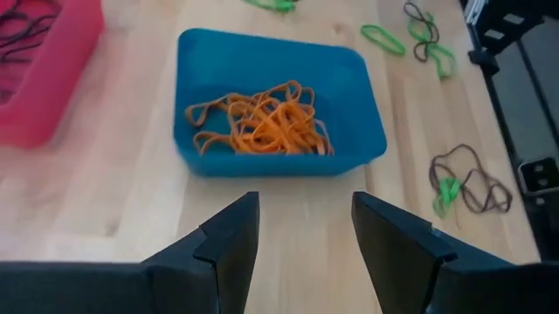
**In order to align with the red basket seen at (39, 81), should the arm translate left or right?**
Left.

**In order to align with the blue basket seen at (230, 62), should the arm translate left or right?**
Left.

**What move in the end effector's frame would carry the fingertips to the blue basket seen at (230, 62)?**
0.064 metres to the left / 0.051 metres up / 0.208 metres forward.

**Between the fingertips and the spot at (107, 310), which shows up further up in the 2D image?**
The fingertips.

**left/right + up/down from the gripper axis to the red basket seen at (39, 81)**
0.192 metres to the left / 0.039 metres up.

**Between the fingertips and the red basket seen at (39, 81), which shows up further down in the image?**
The fingertips.

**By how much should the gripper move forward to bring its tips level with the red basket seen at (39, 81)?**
0.120 metres.

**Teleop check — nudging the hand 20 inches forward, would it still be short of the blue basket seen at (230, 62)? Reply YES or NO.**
NO.

